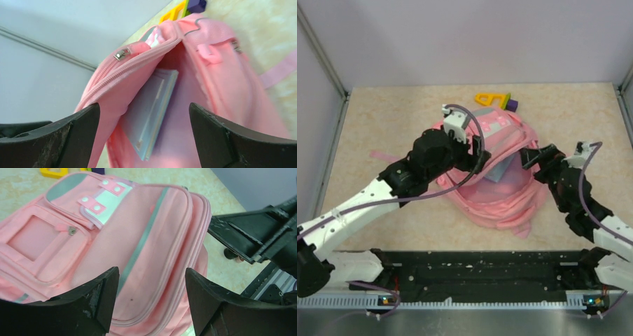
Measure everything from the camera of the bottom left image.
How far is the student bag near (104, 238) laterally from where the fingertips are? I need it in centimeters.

Measured left/right from the fingertips, the student bag near (104, 238) sits 7.2 centimeters left.

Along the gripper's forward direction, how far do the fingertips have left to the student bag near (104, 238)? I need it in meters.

Moving straight along its axis, the tool tip reaches the level of the student bag near (104, 238) after 0.087 meters.

